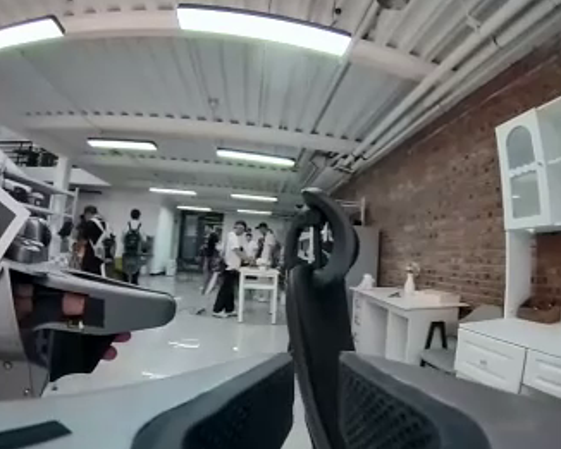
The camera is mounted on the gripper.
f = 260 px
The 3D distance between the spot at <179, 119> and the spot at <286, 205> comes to 232 cm.
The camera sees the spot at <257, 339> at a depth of 298 cm.
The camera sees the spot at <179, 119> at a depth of 351 cm.
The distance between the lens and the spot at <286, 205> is 480 cm.
